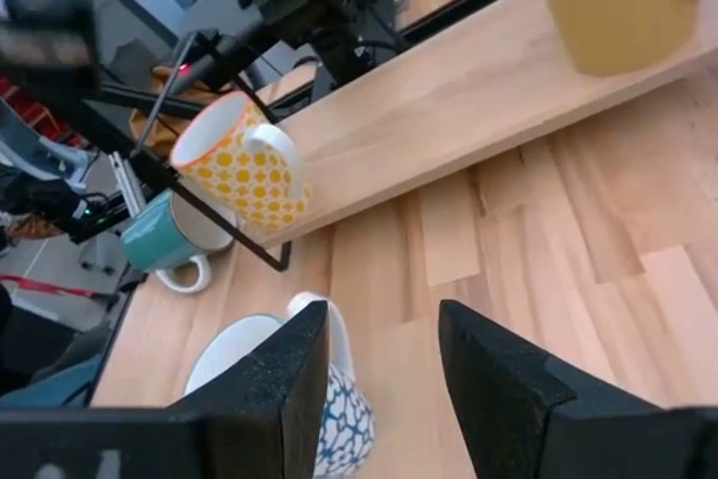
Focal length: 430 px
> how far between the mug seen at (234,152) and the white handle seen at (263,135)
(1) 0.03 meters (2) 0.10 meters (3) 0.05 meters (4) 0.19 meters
(1) 0.03 meters
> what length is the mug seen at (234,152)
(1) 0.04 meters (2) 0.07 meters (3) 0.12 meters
(3) 0.12 meters
